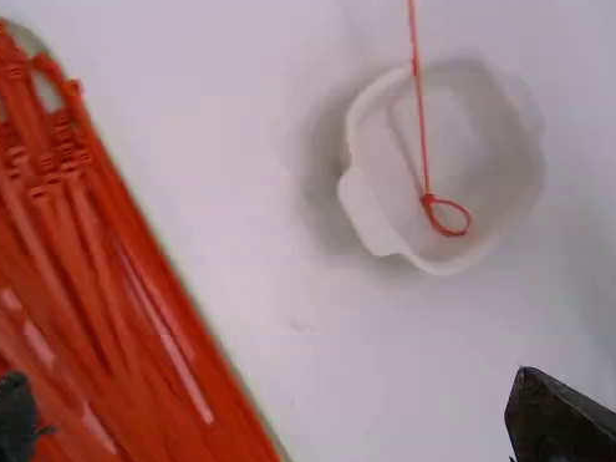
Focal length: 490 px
Measured from the fingertips, the white dish at (x=372, y=223) is two hundred twenty-three millimetres away.
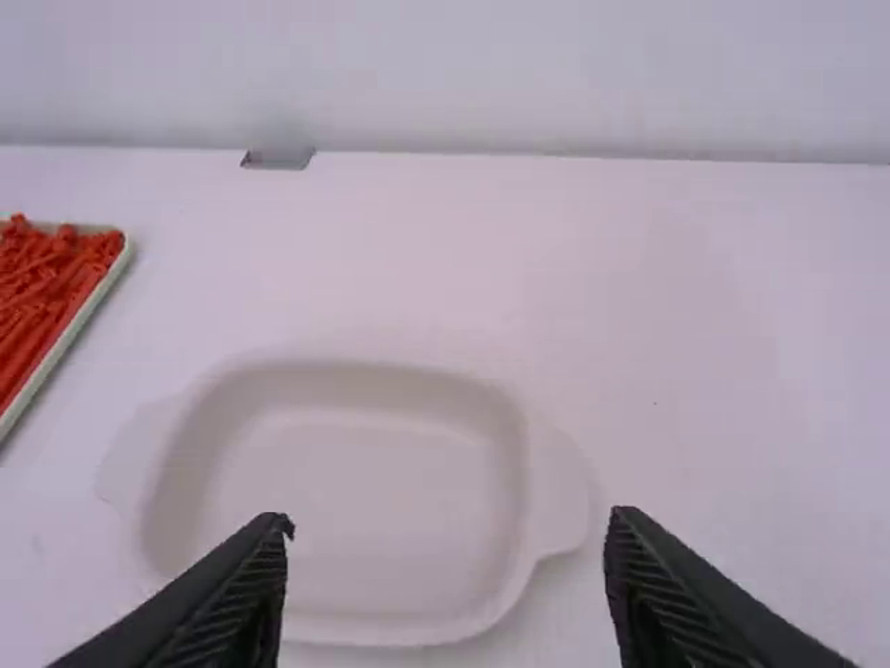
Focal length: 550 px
Measured from the fingertips, the dish at (x=349, y=461) is two hundred twenty-four millimetres away.
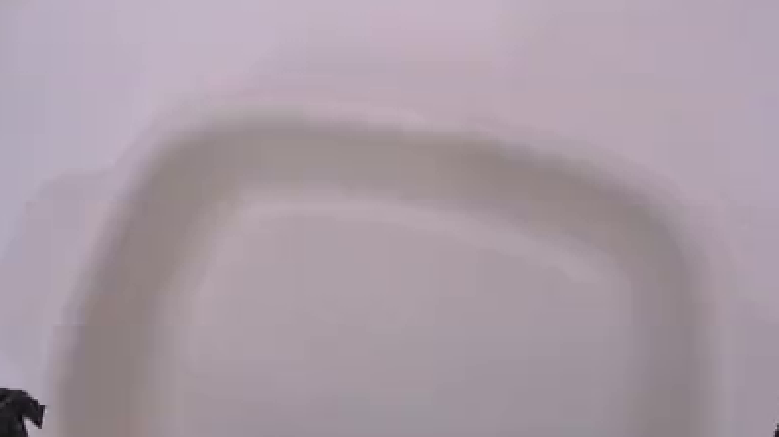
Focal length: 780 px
Measured from the fingertips, the white dish at (x=380, y=313) is one hundred seventy millimetres away.
